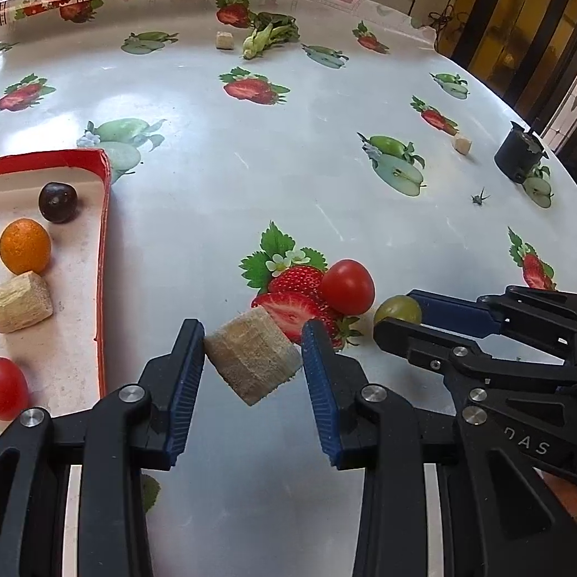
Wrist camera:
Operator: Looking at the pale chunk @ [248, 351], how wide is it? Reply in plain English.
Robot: The pale chunk @ [248, 351]: about 0.027 metres.
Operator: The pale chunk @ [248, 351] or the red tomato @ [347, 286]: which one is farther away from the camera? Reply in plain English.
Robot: The more distant is the red tomato.
